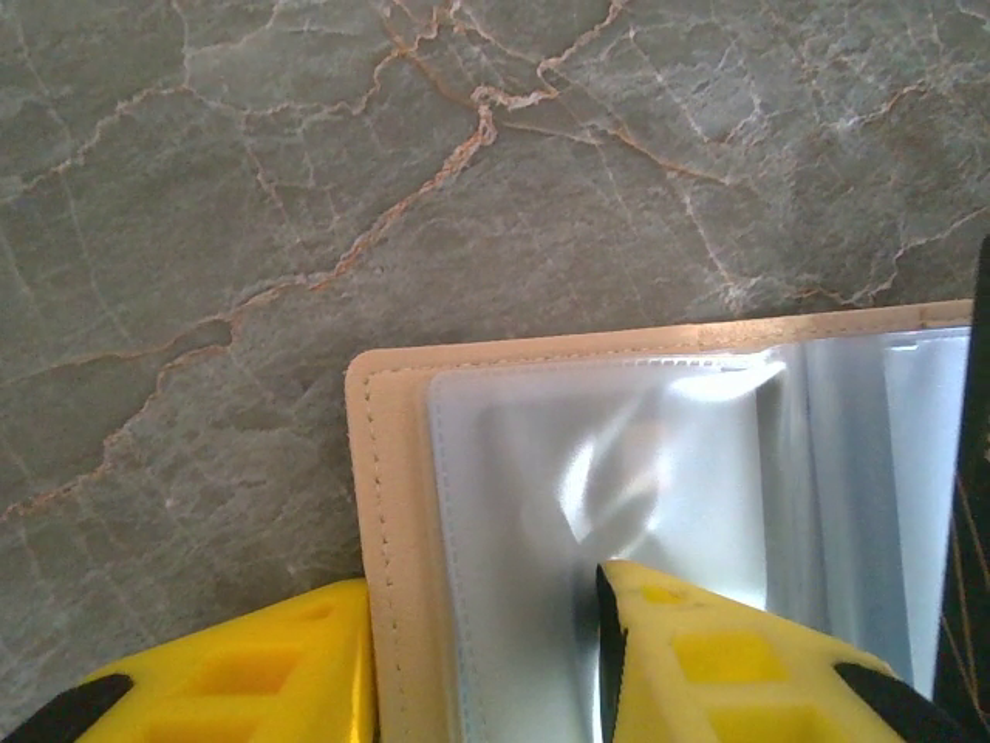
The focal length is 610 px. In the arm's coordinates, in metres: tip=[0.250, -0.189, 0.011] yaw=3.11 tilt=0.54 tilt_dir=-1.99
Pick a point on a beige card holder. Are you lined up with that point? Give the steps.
Beige card holder: pixel (387, 380)
Where the gripper would land: (495, 598)
Error right in the image ≈ -0.016 m
Error up in the image ≈ 0.034 m
Image right, in the arm's axes = (cos(yaw), sin(yaw)) = (cos(3.11), sin(3.11)) = (-1.000, 0.032)
Image up, in the arm's axes = (-sin(yaw), cos(yaw)) = (-0.032, -1.000)
Move = error right × image right + error up × image up = -0.016 × (-1.000, 0.032) + 0.034 × (-0.032, -1.000) = (0.015, -0.035) m
Goal = tip + move = (0.250, -0.189) + (0.015, -0.035) = (0.265, -0.224) m
Length of the move = √(0.015² + (-0.035)²) = 0.038 m
Lined up (within 0.02 m)? 0.038 ≥ 0.02, so no
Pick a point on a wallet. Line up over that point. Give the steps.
Wallet: pixel (761, 460)
Where the gripper would land: (495, 598)
Error right in the image ≈ 0.044 m
Error up in the image ≈ 0.020 m
Image right, in the arm's axes = (cos(yaw), sin(yaw)) = (cos(3.11), sin(3.11)) = (-1.000, 0.032)
Image up, in the arm's axes = (-sin(yaw), cos(yaw)) = (-0.032, -1.000)
Move = error right × image right + error up × image up = 0.044 × (-1.000, 0.032) + 0.020 × (-0.032, -1.000) = (-0.045, -0.019) m
Goal = tip + move = (0.250, -0.189) + (-0.045, -0.019) = (0.205, -0.208) m
Length of the move = √((-0.045)² + (-0.019)²) = 0.049 m
Lined up before the move (within 0.02 m)? 0.049 ≥ 0.02, so no
